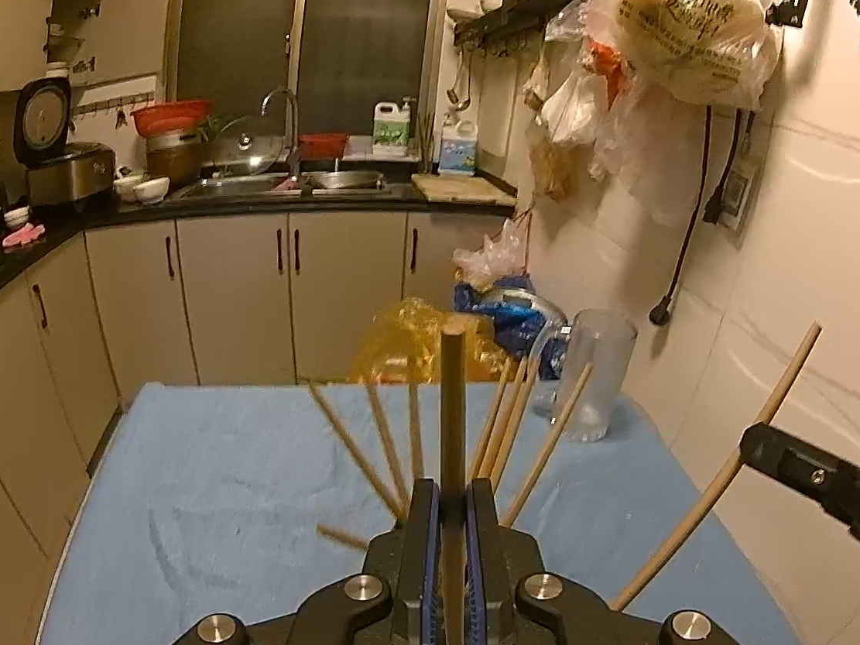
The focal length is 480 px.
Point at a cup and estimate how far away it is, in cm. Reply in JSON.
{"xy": [601, 337], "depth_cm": 52.6}
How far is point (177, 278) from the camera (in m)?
1.312
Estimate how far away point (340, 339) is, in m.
1.566
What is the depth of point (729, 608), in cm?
37.2
